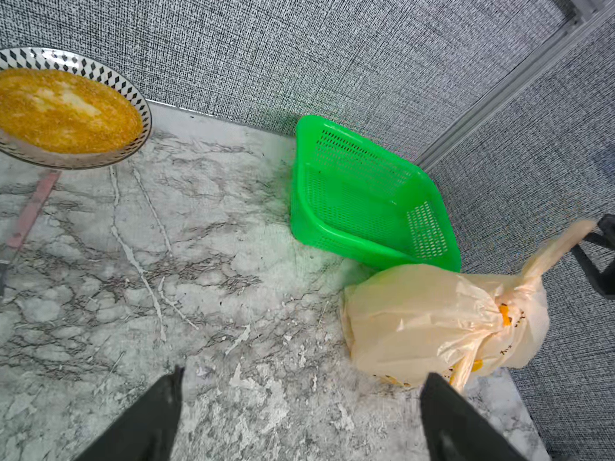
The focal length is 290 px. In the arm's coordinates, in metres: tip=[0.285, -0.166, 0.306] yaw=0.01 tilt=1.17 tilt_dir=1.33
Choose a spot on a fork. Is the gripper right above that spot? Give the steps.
Fork: at (3, 262)
Going straight down, the gripper lands at: (155, 430)
Error right in the image: about -0.187 m
Error up in the image: about 0.135 m
Image right, in the arm's axes = (cos(yaw), sin(yaw)) = (cos(0.01), sin(0.01)) = (1.000, 0.010)
Image up, in the arm's axes = (-sin(yaw), cos(yaw)) = (-0.010, 1.000)
Move = error right * image right + error up * image up = -0.187 * (1.000, 0.010) + 0.135 * (-0.010, 1.000) = (-0.188, 0.133) m
Target = tip + move = (0.285, -0.166) + (-0.188, 0.133) = (0.097, -0.033) m
Distance to move = sqrt((-0.188)^2 + 0.133^2) = 0.230 m
Lined up (within 0.02 m)? 0.230 >= 0.02, so no
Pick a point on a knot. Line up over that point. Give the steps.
Knot: at (496, 314)
Going straight down, the gripper lands at: (155, 430)
Error right in the image: about 0.303 m
Error up in the image: about 0.099 m
Image right, in the arm's axes = (cos(yaw), sin(yaw)) = (cos(0.01), sin(0.01)) = (1.000, 0.010)
Image up, in the arm's axes = (-sin(yaw), cos(yaw)) = (-0.010, 1.000)
Move = error right * image right + error up * image up = 0.303 * (1.000, 0.010) + 0.099 * (-0.010, 1.000) = (0.302, 0.102) m
Target = tip + move = (0.285, -0.166) + (0.302, 0.102) = (0.587, -0.064) m
Distance to move = sqrt(0.302^2 + 0.102^2) = 0.319 m
Already lined up (within 0.02 m)? 0.319 >= 0.02, so no
